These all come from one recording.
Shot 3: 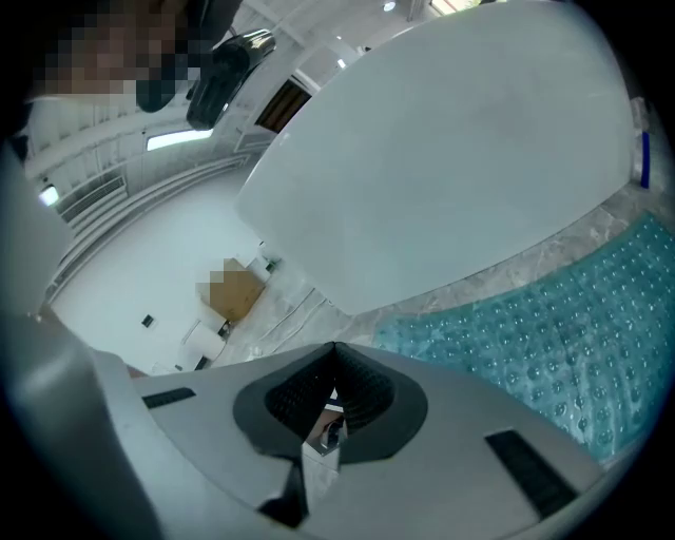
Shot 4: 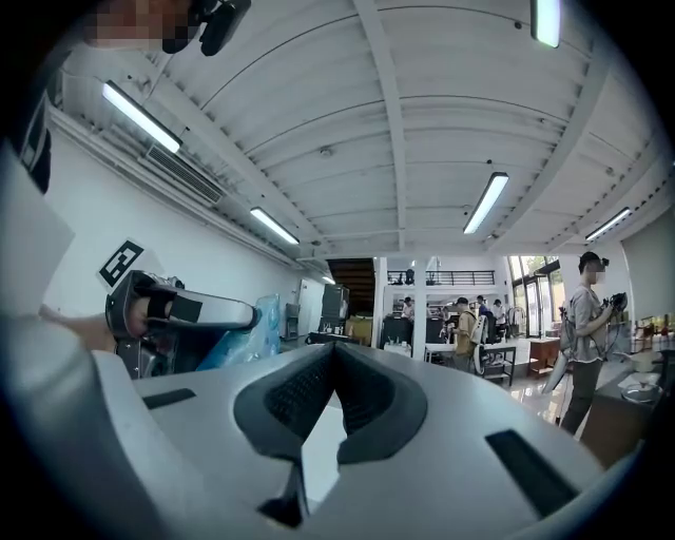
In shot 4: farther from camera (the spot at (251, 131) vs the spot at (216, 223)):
The spot at (216, 223).
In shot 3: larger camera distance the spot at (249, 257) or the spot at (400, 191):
The spot at (249, 257).
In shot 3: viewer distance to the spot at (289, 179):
327 mm.
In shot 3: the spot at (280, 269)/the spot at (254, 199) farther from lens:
The spot at (280, 269).
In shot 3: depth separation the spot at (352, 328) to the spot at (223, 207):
2403 mm.
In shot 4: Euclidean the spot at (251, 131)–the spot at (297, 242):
2044 mm.
